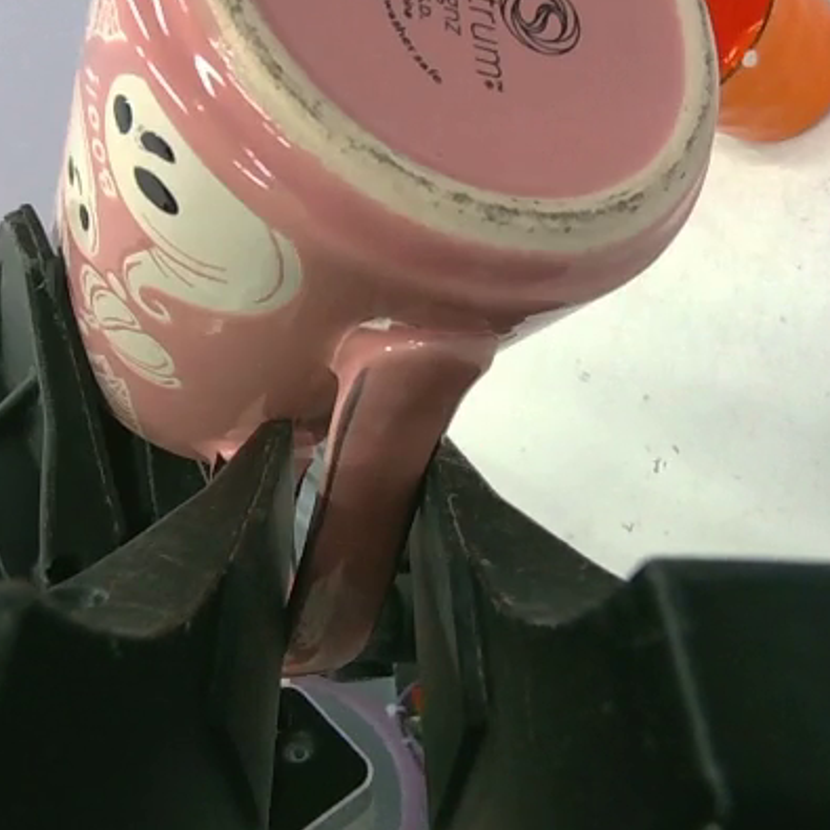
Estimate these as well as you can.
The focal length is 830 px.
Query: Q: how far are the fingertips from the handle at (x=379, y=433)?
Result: 1.6 inches
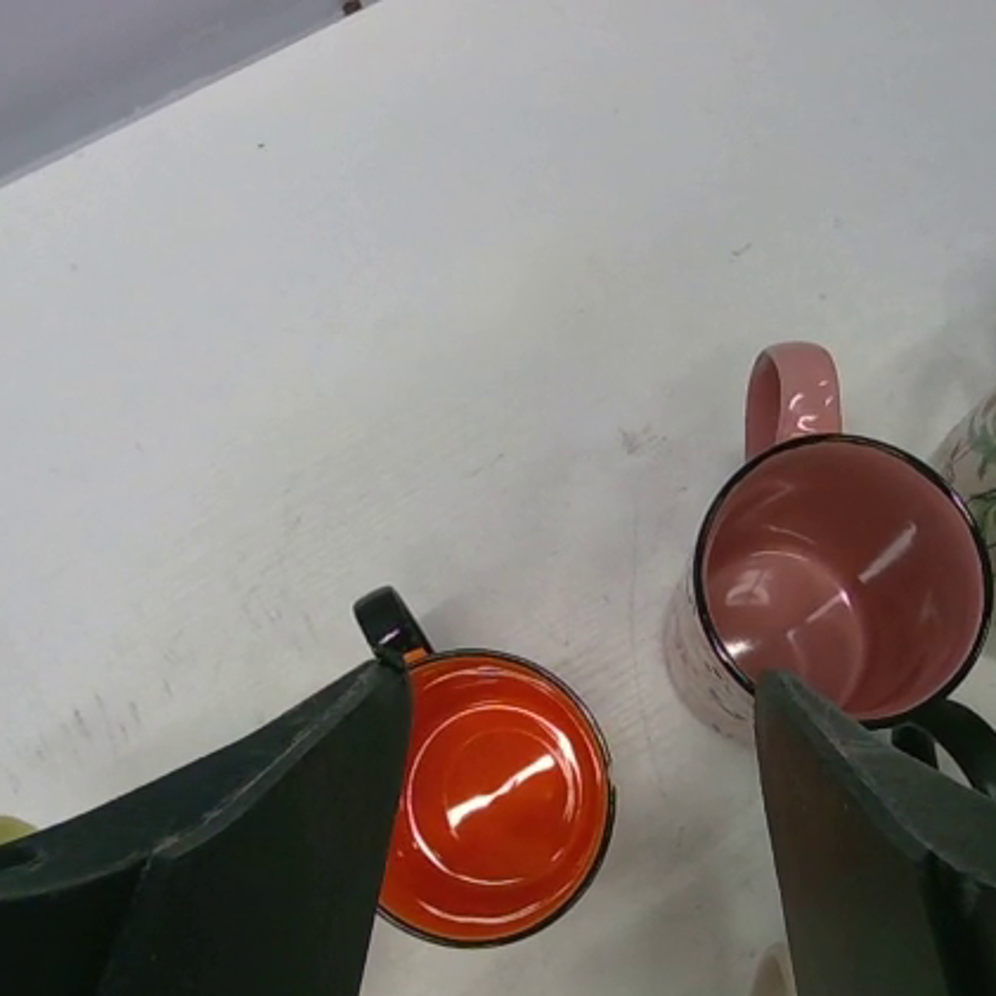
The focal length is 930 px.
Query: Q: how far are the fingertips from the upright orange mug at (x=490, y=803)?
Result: 8.7 inches
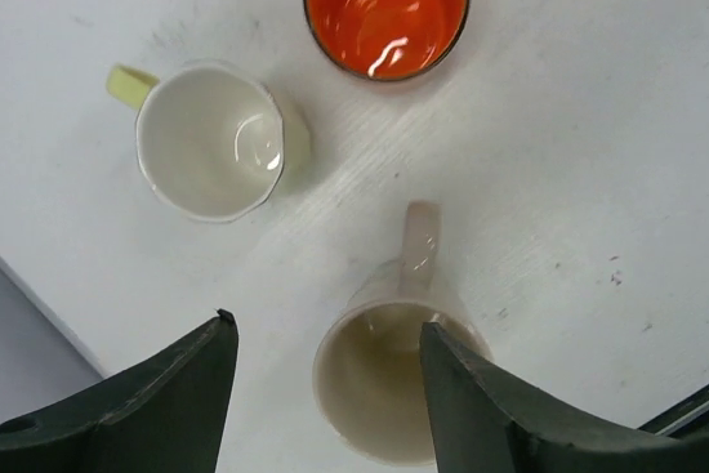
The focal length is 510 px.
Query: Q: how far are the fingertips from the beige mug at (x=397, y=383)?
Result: 7.8 inches
